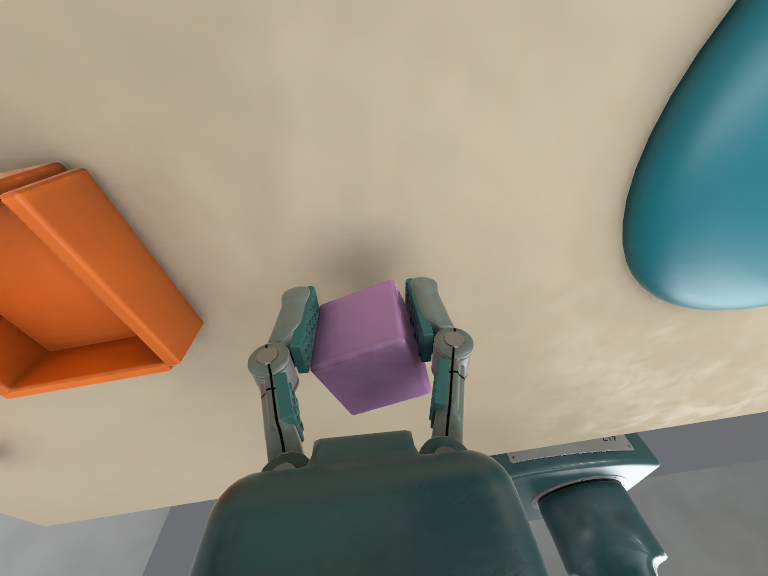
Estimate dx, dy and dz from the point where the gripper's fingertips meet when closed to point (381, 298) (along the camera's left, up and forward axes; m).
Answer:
(-0.008, 0.005, -0.005)

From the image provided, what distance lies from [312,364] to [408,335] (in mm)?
36

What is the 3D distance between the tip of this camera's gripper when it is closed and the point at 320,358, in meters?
0.027

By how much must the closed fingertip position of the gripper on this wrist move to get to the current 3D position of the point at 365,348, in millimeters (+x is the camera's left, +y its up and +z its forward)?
(-3, -12, -22)

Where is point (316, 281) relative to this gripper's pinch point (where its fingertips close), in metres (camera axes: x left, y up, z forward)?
(0.032, 0.013, 0.054)

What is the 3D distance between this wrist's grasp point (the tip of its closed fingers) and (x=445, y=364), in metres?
0.045

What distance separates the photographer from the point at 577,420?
31.2 centimetres

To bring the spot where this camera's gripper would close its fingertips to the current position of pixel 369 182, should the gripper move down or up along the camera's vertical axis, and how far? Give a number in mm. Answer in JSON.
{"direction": "up", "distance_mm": 61}

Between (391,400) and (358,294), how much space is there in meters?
0.045

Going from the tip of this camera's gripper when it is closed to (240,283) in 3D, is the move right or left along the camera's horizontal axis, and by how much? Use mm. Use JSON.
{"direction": "left", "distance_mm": 76}

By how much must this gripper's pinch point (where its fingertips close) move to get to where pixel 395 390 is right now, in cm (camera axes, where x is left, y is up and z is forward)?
(-1.3, -3.1, -0.8)

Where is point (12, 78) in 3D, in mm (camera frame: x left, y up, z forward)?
(139, 78, 107)

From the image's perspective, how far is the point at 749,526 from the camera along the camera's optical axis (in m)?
2.701

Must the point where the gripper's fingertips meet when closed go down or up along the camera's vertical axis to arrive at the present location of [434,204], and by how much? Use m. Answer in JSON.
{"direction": "up", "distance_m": 0.053}

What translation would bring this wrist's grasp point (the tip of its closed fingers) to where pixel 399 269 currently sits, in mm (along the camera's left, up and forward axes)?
(-18, 20, 54)

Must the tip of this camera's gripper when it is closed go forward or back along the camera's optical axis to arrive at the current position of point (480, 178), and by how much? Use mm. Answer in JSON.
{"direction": "forward", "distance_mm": 24}

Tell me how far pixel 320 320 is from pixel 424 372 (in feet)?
0.154

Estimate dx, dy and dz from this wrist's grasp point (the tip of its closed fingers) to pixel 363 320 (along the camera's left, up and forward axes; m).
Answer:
(-0.001, -0.003, -0.011)

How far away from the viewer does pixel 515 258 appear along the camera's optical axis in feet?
0.575

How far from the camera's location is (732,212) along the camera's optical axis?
143 millimetres
